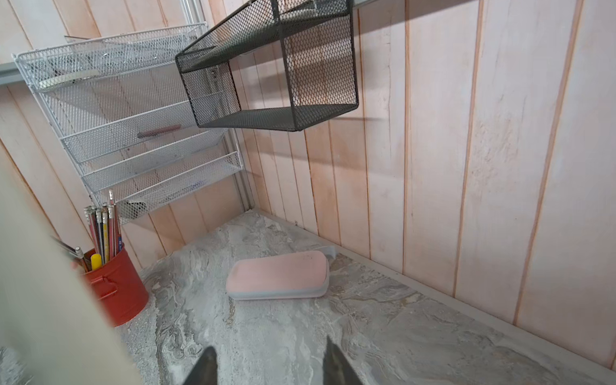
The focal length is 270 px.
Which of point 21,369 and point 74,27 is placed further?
point 74,27

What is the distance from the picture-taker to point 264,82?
57.1 cm

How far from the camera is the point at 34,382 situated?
1.173 ft

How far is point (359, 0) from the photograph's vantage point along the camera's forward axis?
0.333 meters

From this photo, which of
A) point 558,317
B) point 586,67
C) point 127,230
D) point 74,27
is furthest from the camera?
point 127,230

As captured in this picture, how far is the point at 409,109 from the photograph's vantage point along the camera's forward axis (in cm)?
38.4

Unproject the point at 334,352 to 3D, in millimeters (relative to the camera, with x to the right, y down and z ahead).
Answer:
(8, 50, 90)

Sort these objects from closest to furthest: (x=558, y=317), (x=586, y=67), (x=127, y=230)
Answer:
(x=586, y=67)
(x=558, y=317)
(x=127, y=230)

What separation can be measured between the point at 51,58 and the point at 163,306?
1.416ft

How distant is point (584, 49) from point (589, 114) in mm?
51

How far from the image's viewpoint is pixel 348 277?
1.500 feet

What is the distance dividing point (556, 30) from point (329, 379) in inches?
13.05

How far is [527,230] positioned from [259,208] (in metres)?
0.579

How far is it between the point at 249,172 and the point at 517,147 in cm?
59.6

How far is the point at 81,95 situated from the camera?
1.610 ft

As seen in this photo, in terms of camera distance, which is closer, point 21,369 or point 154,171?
point 21,369

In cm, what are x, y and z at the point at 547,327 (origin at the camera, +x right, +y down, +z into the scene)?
(27.6, 14.8, 35.0)

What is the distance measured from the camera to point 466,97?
334mm

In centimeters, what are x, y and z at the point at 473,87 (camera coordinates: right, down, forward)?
(17.6, -10.5, 32.5)

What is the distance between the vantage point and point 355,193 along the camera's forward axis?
19.79 inches

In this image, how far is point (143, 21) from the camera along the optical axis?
58.2cm

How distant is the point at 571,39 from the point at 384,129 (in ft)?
0.626

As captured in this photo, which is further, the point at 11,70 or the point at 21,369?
the point at 11,70
